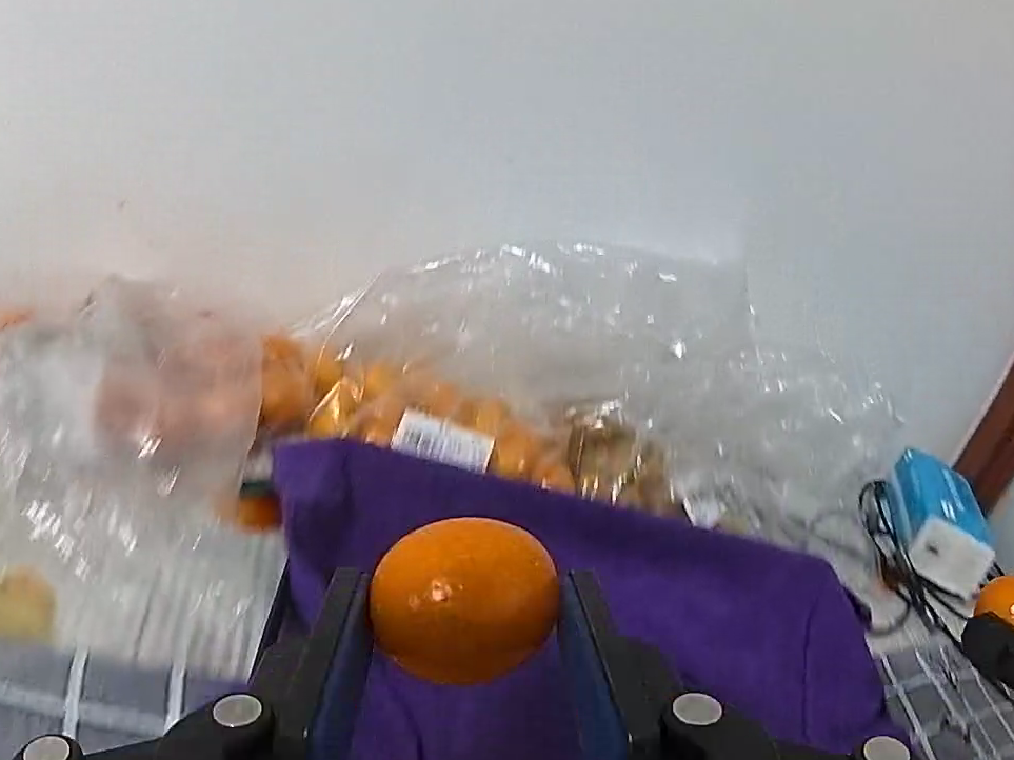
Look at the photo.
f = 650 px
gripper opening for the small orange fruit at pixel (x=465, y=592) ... 33 mm
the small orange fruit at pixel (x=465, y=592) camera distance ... 105 mm
